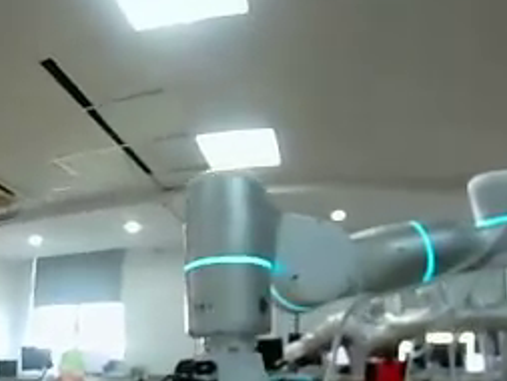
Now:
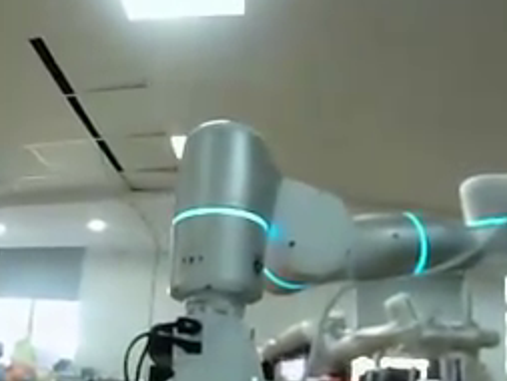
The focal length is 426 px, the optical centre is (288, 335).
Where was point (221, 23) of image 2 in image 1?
[226, 26]
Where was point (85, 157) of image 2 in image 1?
[112, 164]
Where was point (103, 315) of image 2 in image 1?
[147, 313]
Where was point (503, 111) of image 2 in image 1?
out of view
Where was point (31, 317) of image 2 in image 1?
[76, 321]
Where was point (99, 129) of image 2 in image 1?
[122, 136]
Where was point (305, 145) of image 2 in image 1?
[329, 131]
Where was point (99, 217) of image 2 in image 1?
[133, 219]
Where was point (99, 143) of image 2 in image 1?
[124, 149]
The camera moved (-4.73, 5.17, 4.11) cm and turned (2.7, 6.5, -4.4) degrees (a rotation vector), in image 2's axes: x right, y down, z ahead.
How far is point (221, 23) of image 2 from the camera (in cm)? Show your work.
In image 1: (226, 26)
Lens distortion: too large to triangulate
Depth ≈ 168.2 cm
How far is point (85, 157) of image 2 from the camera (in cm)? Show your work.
In image 1: (112, 164)
Lens distortion: too large to triangulate
Depth ≈ 301.8 cm
